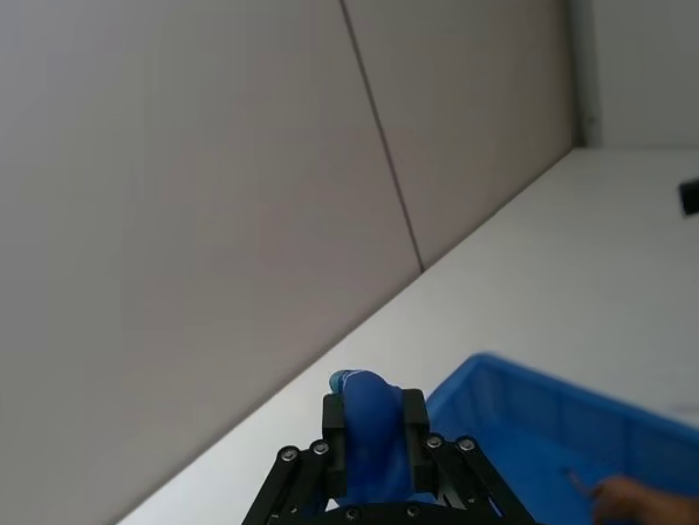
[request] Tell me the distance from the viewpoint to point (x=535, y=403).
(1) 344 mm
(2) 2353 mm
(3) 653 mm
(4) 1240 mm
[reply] (1) 344 mm
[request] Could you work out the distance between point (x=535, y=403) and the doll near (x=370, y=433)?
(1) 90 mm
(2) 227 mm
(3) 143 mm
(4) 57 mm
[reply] (2) 227 mm
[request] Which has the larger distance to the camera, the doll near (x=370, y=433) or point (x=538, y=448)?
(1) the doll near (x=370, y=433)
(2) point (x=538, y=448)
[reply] (2) point (x=538, y=448)
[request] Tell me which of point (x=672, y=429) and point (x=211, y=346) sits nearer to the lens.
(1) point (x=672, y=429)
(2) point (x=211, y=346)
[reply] (1) point (x=672, y=429)
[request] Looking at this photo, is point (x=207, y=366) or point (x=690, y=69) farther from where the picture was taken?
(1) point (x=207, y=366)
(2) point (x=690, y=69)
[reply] (2) point (x=690, y=69)
